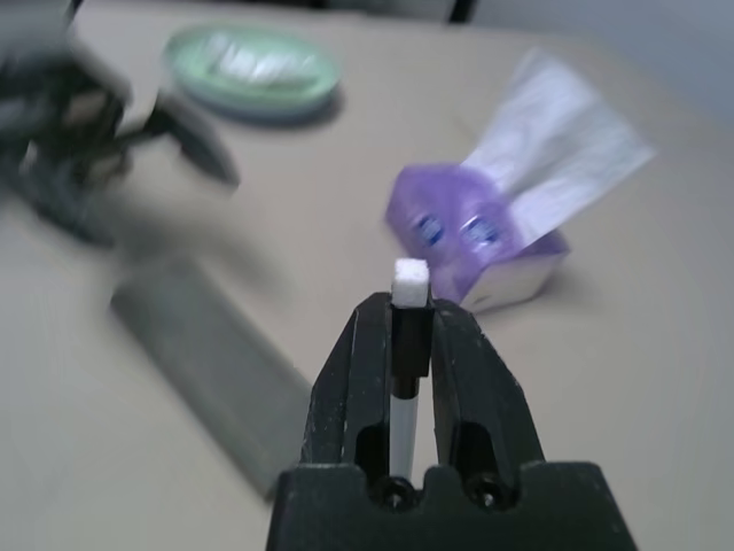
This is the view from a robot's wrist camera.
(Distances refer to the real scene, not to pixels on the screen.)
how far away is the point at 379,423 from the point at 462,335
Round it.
about 0.03 meters
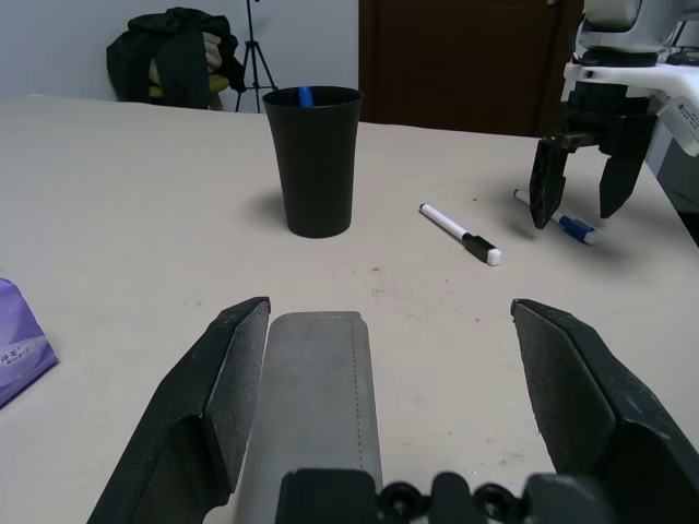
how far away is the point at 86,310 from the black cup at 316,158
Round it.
about 0.20 meters
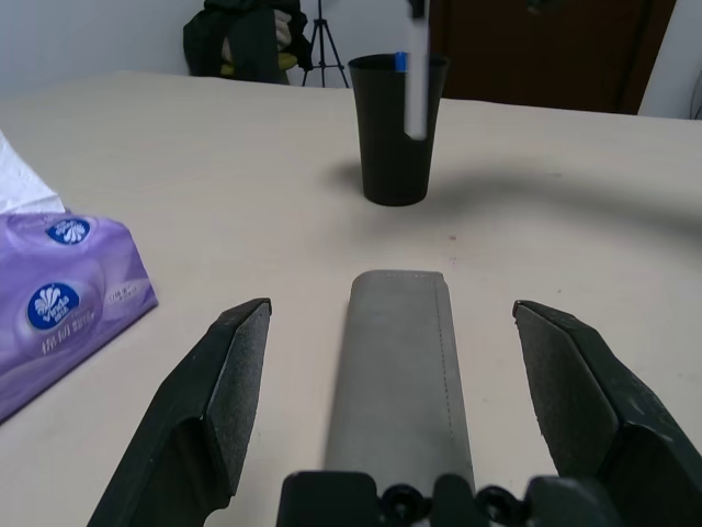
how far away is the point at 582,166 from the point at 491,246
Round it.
about 0.20 meters
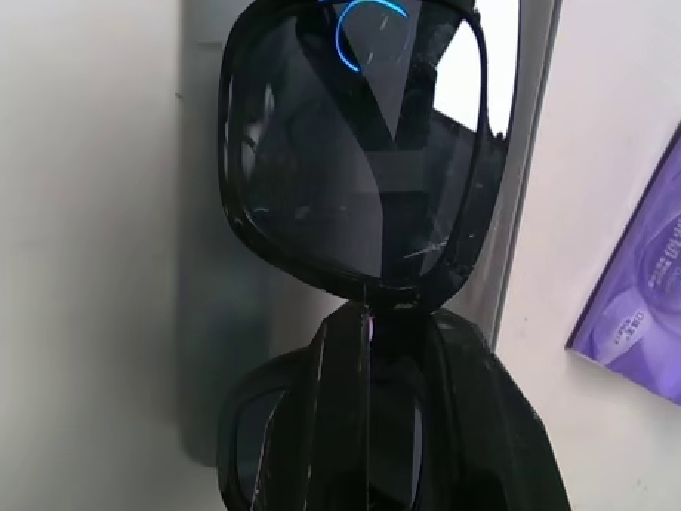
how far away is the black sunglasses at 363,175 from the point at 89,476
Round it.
about 0.13 meters
